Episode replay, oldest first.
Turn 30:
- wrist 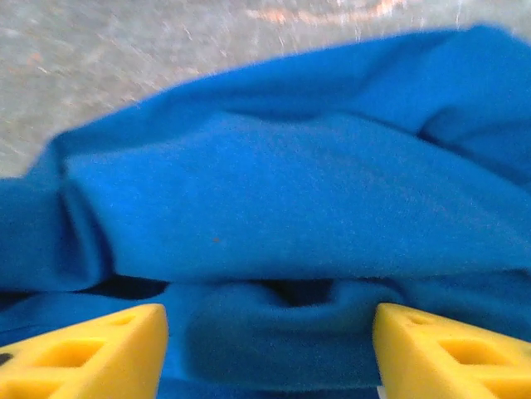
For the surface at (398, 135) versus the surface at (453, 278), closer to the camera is the surface at (453, 278).
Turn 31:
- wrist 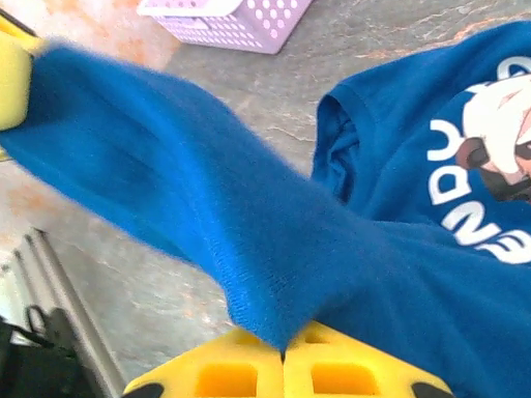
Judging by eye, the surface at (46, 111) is eight centimetres from the camera.
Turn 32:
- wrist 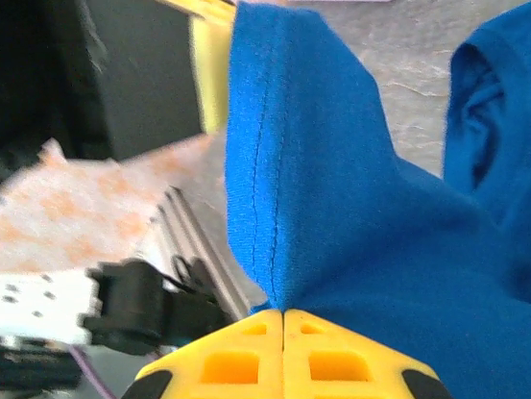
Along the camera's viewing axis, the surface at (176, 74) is eleven centimetres out.
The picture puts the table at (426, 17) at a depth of thirty-five centimetres.
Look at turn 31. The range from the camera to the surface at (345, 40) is forty-one centimetres.
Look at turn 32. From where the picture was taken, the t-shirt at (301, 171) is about ten centimetres away.
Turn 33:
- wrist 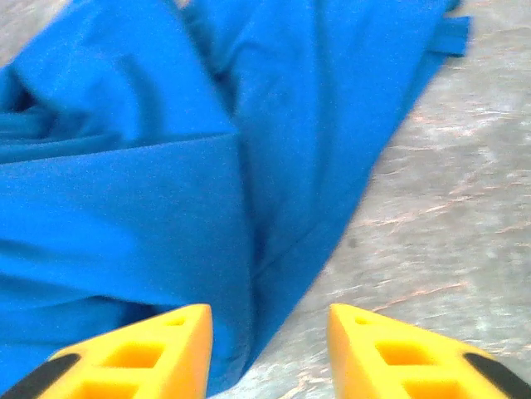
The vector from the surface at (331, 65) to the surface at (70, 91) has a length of nineteen centimetres.
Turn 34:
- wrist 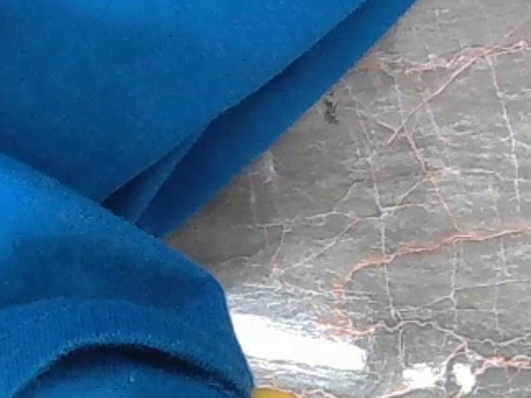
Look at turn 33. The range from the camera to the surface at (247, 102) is twenty-four centimetres.
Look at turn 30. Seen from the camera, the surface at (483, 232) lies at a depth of nine centimetres.
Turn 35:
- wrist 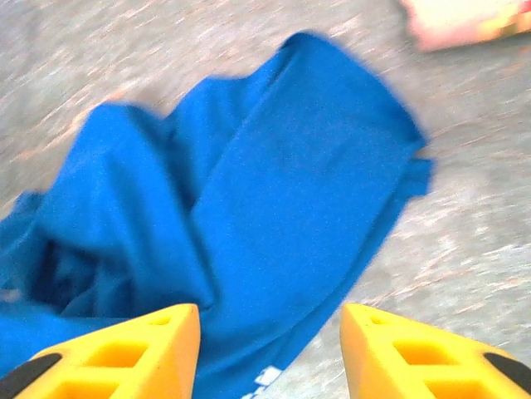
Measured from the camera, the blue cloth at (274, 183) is twenty-seven centimetres away.
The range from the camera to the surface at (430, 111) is twenty-six centimetres.
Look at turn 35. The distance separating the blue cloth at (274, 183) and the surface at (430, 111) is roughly fourteen centimetres.
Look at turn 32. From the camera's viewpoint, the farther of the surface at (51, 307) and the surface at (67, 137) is the surface at (51, 307).
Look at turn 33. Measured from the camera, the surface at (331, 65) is twenty-three centimetres away.
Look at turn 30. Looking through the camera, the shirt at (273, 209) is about ten centimetres away.
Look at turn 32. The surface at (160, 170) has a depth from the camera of sixty-nine centimetres.
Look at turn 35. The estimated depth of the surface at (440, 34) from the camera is twenty-five centimetres.
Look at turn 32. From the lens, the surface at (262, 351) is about seven centimetres away.
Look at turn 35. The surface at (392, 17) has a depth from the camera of twenty-nine centimetres.
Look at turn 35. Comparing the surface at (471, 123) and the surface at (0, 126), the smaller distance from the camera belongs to the surface at (471, 123).
